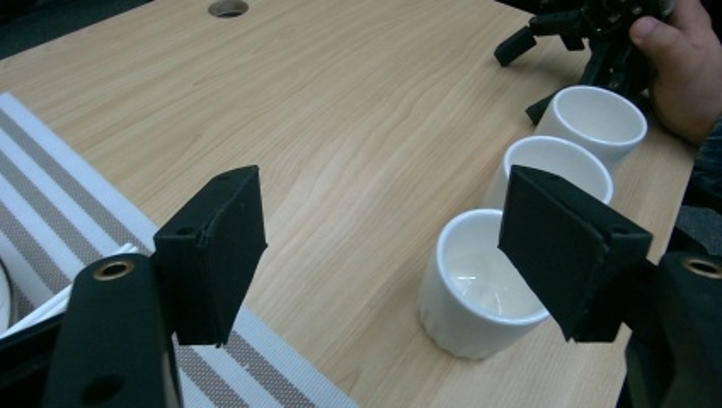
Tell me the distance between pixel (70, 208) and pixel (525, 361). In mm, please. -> 333 mm
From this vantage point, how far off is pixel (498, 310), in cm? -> 22.8 cm
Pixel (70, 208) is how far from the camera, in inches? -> 10.8 in
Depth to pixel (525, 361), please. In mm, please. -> 220 mm
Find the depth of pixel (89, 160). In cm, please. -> 30.4 cm
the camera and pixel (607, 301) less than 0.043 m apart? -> Nope
